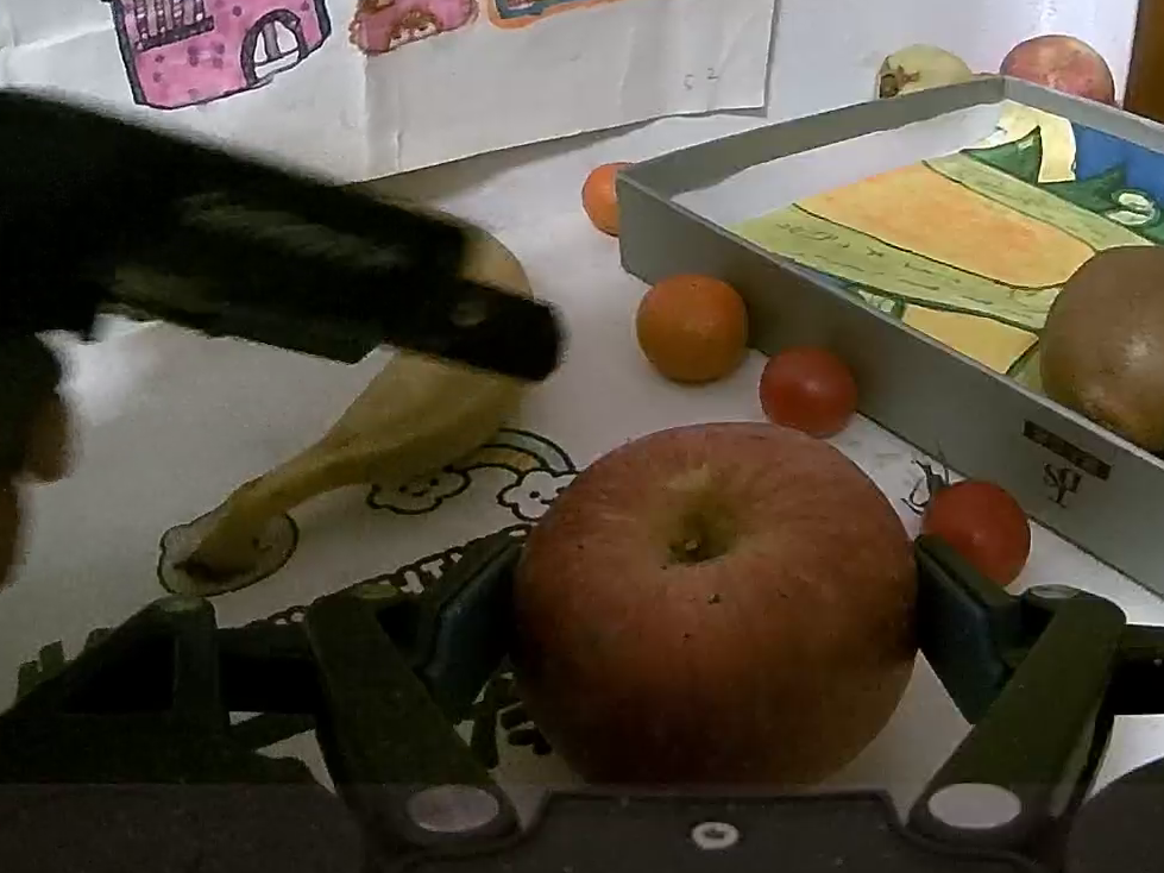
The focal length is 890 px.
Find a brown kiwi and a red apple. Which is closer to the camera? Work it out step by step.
Brown kiwi: pixel (1137, 347), depth ~ 21.0 cm
Red apple: pixel (715, 595), depth ~ 10.5 cm
Compare the depths: 10.5 < 21.0
Closer: red apple
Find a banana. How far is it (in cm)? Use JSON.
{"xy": [423, 412], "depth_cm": 21.1}
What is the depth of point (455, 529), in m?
0.208
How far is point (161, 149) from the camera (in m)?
0.098
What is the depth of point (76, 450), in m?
0.221
